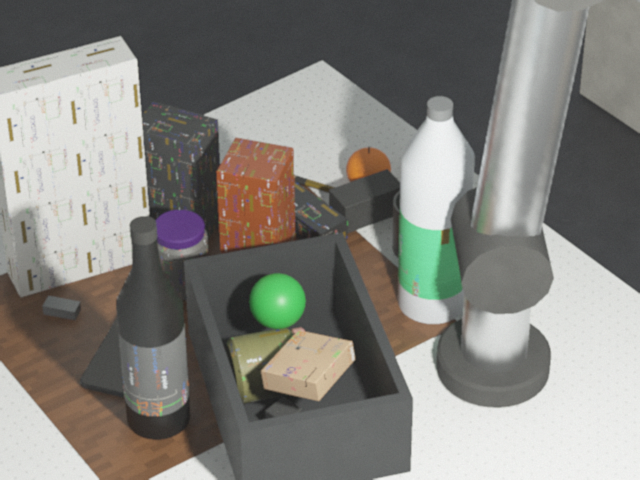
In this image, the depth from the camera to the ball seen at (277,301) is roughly 238 cm.
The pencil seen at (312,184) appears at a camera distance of 273 cm.
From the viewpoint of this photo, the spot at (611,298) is 256 cm away.
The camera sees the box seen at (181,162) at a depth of 256 cm.
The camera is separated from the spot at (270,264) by 246 cm.
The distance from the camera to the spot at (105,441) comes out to 238 cm.
